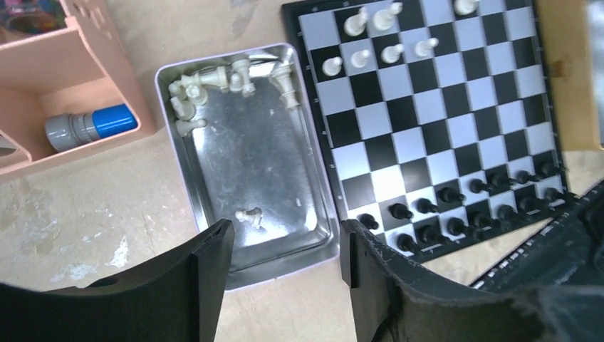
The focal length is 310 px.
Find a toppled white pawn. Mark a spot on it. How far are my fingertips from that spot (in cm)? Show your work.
Where the fingertips would meet: pixel (290, 225), depth ≈ 14.8 cm
Toppled white pawn: pixel (424, 46), depth ≈ 30.5 cm
Ahead = object depth - fingertip depth = 30.5 - 14.8 = 15.7 cm
Right of the fingertips ≈ 12.6 cm
Down from the fingertips ≈ -15.3 cm
Distance = √(ahead² + right² + down²) = √(15.7² + 12.6² + (-15.3)²) = 25.3 cm
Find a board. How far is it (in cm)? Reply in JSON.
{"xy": [436, 121], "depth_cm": 31.7}
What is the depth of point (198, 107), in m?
0.285
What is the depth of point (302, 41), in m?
0.288
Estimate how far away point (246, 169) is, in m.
0.297
